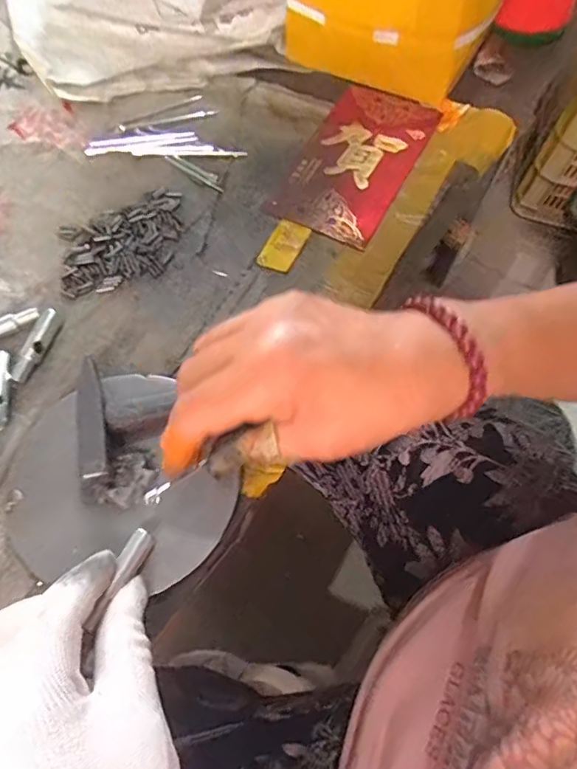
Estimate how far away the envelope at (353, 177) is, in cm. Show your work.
Opposite edges: (394, 96), (312, 230)
Physical size ≈ 12.6 cm
Size in the image = √((394 - 312)² + (230 - 96)²) = 157 px
Focal length ≈ 510 px
Depth = focal length · physical size / size in the image = 510 · 12.6 / 157 = 40.9 cm
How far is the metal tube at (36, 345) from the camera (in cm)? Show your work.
Opposite edges: (56, 310), (15, 383)
Physical size ≈ 5.4 cm
Size in the image = √((56 - 15)² + (383 - 310)²) = 84 px
Depth = focal length · physical size / size in the image = 510 · 5.4 / 84 = 32.8 cm
